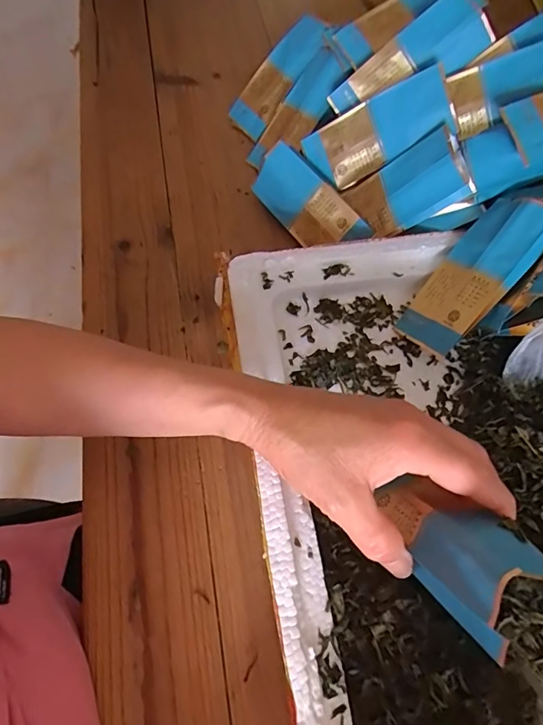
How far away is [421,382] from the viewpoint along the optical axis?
34.9 centimetres

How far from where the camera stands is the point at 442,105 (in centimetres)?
35.8

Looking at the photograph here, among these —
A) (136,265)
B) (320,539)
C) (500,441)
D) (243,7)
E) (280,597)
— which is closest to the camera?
(280,597)

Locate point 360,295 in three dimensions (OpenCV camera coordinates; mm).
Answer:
(73, -56, 377)

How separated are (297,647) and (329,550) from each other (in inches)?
2.16

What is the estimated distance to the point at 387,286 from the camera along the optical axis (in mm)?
374

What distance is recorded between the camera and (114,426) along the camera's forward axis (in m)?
0.274

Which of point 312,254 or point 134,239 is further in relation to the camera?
point 134,239

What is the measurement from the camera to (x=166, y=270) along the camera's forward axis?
0.414m

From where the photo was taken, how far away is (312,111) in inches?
17.57

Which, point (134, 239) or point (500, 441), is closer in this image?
point (500, 441)

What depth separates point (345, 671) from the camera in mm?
245

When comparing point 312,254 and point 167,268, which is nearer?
point 312,254

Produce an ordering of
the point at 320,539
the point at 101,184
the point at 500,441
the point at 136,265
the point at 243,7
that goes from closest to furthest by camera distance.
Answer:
the point at 320,539, the point at 500,441, the point at 136,265, the point at 101,184, the point at 243,7

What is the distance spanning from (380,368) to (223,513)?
0.518 ft

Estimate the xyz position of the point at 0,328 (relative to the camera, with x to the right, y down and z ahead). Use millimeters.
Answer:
(-157, -20, 265)

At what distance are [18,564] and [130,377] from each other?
18.3 centimetres

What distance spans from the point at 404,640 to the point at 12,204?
1.419 meters

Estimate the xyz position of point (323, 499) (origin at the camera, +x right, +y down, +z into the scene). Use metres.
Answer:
(0.026, 0.069, 0.231)

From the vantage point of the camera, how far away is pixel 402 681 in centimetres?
23.2

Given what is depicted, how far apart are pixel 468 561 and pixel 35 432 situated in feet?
0.820

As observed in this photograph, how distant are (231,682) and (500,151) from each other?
0.411m

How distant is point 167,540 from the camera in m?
0.313
